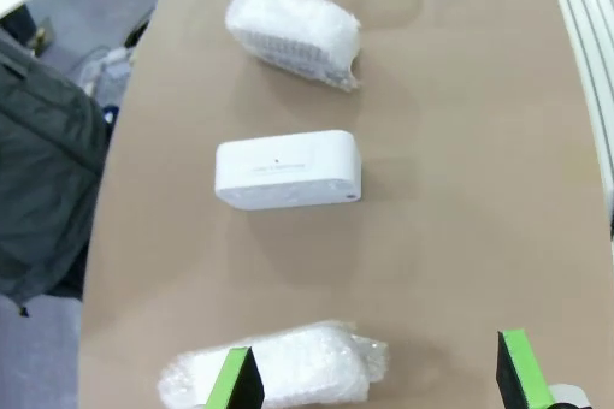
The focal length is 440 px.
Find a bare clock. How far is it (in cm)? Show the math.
Pixel: (288, 169)
Endpoints: (214, 177), (361, 164)
Size in pixels = sqrt((361 - 214)**2 + (177 - 164)**2) = 148 px
Actual size ~ 13.7 cm
Distance = focal length * actual size / size in pixels = 440 * 13.7 / 148 = 40.7 cm
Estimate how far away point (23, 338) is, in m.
1.44
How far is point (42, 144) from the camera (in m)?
0.48
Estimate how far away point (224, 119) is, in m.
0.49
